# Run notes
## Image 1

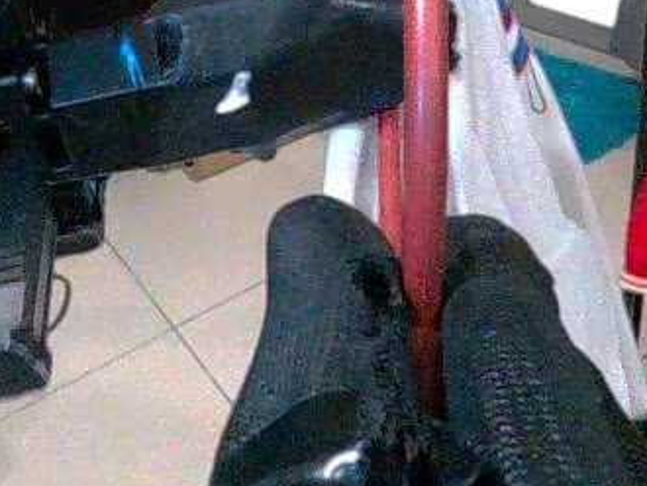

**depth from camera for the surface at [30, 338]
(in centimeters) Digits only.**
11.3

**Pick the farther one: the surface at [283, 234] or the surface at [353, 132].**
surface at [353, 132]

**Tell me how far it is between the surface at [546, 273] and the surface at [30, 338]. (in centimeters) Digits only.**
7.2

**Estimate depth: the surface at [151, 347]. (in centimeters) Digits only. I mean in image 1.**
119.3

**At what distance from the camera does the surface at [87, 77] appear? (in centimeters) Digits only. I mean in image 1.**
12.5

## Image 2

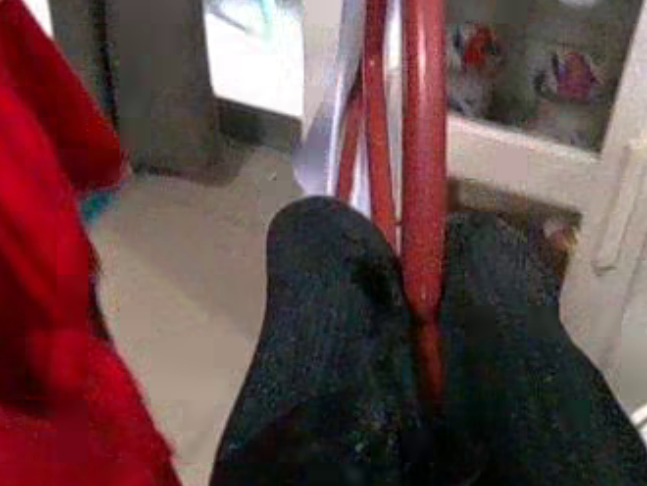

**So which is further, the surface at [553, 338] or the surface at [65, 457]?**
surface at [65, 457]

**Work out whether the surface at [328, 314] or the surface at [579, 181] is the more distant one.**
surface at [579, 181]

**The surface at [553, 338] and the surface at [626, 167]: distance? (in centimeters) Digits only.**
61.5

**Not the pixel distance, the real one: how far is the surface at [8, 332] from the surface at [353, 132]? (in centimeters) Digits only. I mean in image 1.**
6.0

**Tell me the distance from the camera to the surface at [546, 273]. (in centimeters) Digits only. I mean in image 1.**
8.4

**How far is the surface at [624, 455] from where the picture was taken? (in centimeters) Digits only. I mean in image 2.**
6.4

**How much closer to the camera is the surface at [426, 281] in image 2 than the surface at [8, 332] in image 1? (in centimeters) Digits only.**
3.2

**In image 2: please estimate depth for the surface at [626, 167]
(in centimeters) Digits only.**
63.8

